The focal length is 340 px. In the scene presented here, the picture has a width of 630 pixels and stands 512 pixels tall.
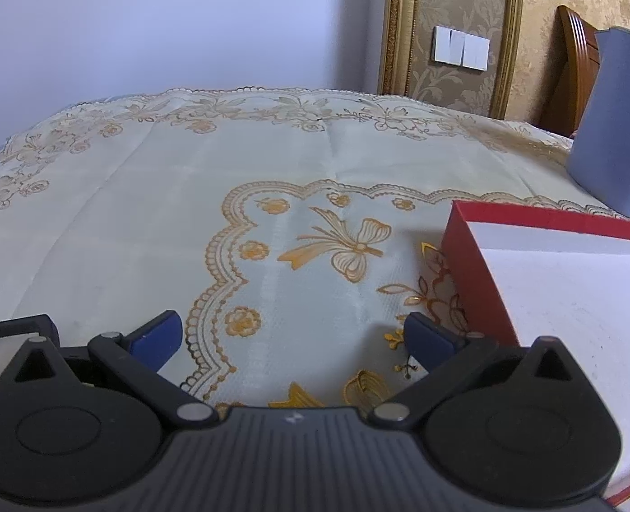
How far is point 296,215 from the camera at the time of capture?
8.95 inches

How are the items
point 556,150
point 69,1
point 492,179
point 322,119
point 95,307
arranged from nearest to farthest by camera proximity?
point 95,307
point 492,179
point 322,119
point 556,150
point 69,1

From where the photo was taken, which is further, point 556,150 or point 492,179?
point 556,150

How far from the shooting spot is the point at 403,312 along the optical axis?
16.8 cm

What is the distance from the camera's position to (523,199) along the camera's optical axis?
276 mm

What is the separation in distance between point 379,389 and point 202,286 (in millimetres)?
104

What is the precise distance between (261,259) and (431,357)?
11.3 cm

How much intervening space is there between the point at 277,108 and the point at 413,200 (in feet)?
0.804

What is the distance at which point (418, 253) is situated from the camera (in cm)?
20.4

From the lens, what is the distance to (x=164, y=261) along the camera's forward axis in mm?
185

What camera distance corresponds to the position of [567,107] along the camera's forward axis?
0.755m

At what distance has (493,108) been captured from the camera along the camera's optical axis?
0.777 m

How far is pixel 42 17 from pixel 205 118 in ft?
2.169

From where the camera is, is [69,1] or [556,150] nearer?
[556,150]

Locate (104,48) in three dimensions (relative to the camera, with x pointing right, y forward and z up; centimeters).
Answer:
(-48.6, 55.9, 47.9)

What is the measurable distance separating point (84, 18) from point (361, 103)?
68.4 centimetres

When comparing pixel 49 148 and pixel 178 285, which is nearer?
pixel 178 285

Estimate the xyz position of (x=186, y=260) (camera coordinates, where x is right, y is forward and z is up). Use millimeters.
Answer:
(-75, 187, -3)

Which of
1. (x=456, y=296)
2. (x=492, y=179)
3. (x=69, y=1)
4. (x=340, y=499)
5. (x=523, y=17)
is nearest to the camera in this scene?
(x=340, y=499)

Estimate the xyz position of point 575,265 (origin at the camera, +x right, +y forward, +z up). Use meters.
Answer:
(0.202, 0.202, -0.011)

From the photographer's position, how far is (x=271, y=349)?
14.8cm

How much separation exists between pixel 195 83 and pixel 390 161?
604 millimetres

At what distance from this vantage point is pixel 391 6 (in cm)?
56.4
